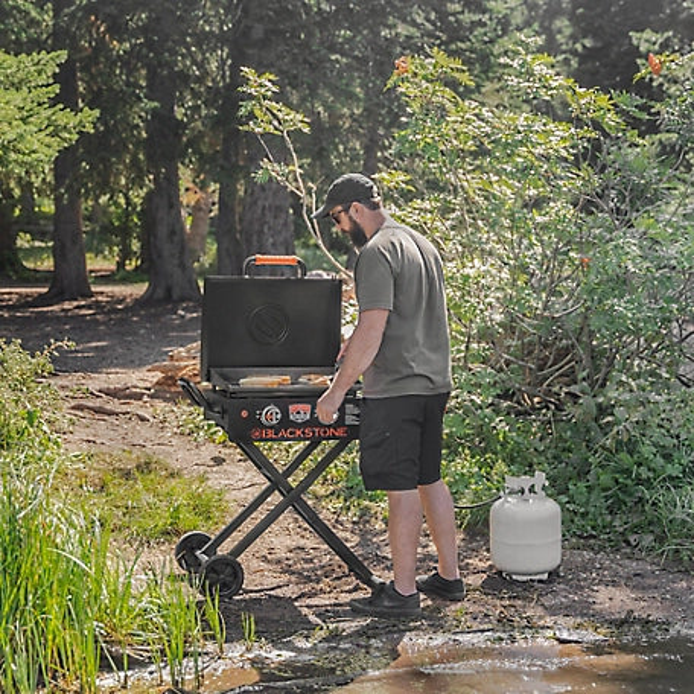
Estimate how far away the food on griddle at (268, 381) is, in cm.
577.0
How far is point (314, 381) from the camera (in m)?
6.443
